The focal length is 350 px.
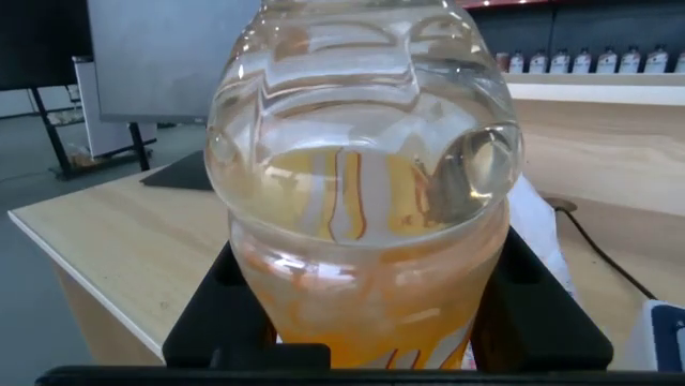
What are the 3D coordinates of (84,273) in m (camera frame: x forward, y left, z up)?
(0.411, 0.301, -0.095)

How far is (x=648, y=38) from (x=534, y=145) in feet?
5.300

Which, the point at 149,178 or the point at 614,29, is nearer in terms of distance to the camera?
the point at 149,178

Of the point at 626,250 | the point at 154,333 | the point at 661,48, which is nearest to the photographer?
the point at 154,333

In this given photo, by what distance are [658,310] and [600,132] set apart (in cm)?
32.0

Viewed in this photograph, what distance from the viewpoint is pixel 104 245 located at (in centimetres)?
46.7

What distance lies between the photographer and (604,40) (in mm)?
1652

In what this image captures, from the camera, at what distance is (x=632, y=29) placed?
159.2 centimetres

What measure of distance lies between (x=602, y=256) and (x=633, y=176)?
13.9 centimetres

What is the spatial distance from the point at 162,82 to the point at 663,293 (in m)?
0.782

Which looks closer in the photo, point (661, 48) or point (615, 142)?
point (615, 142)

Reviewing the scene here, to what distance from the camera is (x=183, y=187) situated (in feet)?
2.093

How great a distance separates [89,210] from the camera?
22.20 inches

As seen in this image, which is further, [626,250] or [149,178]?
[149,178]

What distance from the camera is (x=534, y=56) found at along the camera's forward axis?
1.723 metres

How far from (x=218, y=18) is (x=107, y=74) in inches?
10.34

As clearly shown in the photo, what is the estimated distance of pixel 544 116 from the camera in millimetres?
503

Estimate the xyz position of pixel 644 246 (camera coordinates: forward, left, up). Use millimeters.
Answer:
(444, -383, -68)

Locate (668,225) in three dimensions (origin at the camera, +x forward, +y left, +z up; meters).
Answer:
(0.473, -0.439, -0.045)

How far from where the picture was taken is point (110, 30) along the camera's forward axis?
25.87 inches

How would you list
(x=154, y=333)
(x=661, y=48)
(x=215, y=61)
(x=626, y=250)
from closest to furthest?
(x=154, y=333) < (x=626, y=250) < (x=215, y=61) < (x=661, y=48)

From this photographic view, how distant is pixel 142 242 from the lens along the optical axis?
0.472 m

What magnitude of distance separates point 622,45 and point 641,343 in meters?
1.931
